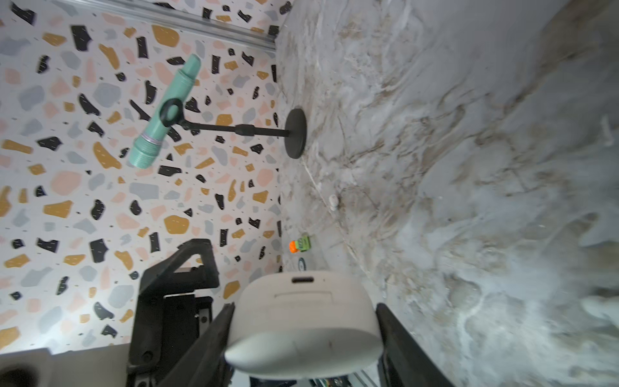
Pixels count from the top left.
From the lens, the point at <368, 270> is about 13.0 in away.
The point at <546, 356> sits 6.2 in from the camera.
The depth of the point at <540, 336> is 6.3 in.
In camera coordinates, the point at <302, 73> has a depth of 20.1 in.
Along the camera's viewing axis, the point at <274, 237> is 29.8 in out.
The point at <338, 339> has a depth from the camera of 2.9 in.
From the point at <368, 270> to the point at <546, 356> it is 7.4 in.
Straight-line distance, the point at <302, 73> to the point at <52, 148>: 25.1 in.
